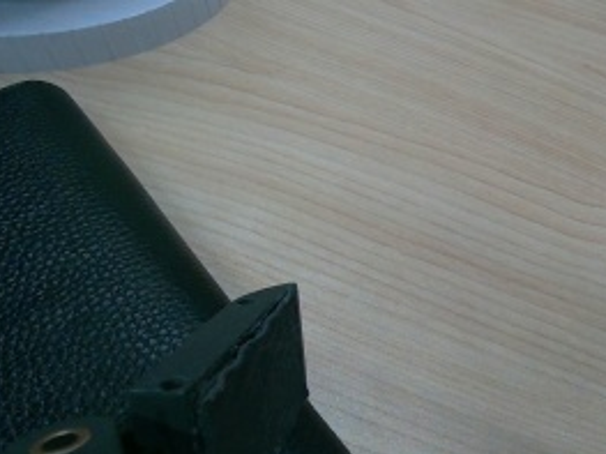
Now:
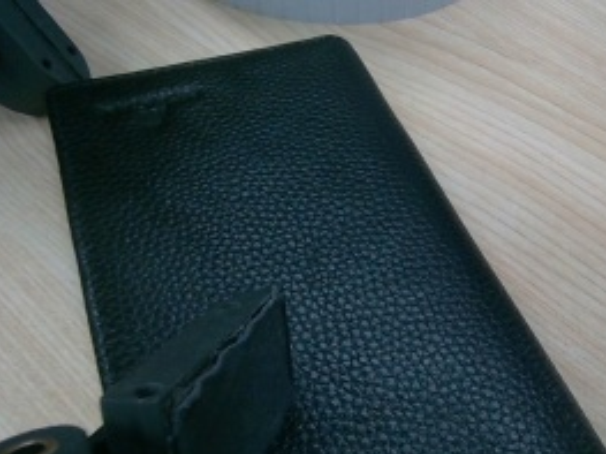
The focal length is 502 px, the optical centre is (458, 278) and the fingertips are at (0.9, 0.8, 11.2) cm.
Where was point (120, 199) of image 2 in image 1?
out of view
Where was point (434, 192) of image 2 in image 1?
[153, 221]
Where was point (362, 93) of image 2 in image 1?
[70, 131]
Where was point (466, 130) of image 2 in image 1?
[204, 148]
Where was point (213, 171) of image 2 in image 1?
out of view
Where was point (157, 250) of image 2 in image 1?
out of view
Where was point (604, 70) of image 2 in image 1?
[349, 66]
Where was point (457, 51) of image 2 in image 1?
[195, 75]
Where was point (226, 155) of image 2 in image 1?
out of view
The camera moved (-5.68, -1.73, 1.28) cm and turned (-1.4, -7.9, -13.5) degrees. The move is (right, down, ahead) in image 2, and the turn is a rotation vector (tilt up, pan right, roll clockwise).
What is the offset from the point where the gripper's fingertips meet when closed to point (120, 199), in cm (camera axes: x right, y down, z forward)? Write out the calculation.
In image 1: out of view, so can't triangulate
Estimated depth ≈ 12.6 cm
Right of the camera = (x − centre x) × depth / focal length = (120 − 458) × 12.6 / 502 = -8.5 cm
Down from the camera = (y − centre y) × depth / focal length = (199 − 278) × 12.6 / 502 = -2.0 cm
Offset = (right, down, depth) − fingertips = (-8.5, -2.0, 12.6) − (0.9, 0.8, 11.2) = (-9.4, -2.8, 1.4) cm
Between the fingers? no
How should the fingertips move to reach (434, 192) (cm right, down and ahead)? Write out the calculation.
In image 1: (153, 221)
Lens distortion: small
Without the rotation = (153, 221) rotated by (1.4, 7.9, 13.5) degrees = (260, 155)
Shift in x = 260 − 434 = -174 px
Pixels from centre = 260 − 458 = -198 px
Depth = (focal length × move right − pixels from centre × move ahead) / shift = (502 × (-5.68) − (-198) × 1.28) / (-174) = (-2851.36 − (-253.44)) / (-174) = -2597.92 / (-174) = 14.9 cm
Right of the camera = (x − centre x) × depth / focal length = (434 − 458) × 14.9 / 502 = -0.7 cm
Down from the camera = (y − centre y) × depth / focal length = (192 − 278) × 14.9 / 502 = -2.6 cm
Offset = (right, down, depth) − fingertips = (-0.7, -2.6, 14.9) − (0.9, 0.8, 11.2) = (-1.6, -3.4, 3.7) cm
Between the fingers? no
